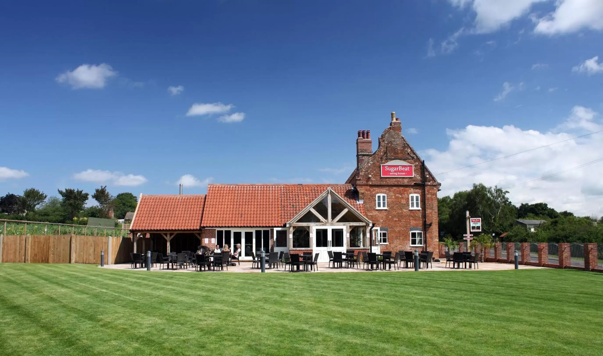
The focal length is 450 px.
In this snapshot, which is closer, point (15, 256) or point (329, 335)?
point (329, 335)

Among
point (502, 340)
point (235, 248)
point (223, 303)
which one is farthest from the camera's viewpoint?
point (235, 248)

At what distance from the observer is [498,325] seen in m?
8.84

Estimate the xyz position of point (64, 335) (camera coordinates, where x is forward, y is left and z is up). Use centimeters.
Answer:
(791, 412, -273)

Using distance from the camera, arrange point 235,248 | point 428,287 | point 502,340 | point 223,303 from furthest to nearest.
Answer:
1. point 235,248
2. point 428,287
3. point 223,303
4. point 502,340

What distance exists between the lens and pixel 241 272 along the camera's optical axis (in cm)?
2038

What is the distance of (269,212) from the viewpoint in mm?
30578

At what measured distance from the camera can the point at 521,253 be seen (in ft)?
91.4

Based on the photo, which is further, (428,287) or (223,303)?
(428,287)

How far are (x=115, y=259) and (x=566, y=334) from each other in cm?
2629

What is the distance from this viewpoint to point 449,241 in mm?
32250

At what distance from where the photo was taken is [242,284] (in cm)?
1493

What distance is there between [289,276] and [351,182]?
17121 millimetres

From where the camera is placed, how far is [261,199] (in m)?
32.0

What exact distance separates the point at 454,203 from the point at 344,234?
50.6 meters

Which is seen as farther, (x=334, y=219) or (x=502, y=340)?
(x=334, y=219)

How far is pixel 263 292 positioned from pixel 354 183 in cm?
2031

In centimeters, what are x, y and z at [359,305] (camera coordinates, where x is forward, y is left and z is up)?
(1084, -139, -305)

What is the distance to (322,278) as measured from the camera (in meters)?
17.4

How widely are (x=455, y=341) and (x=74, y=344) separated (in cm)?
630

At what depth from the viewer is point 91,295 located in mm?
12148

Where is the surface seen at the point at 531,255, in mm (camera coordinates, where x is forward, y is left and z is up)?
(26641, -13463, -4520)

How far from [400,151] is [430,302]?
22.1 m
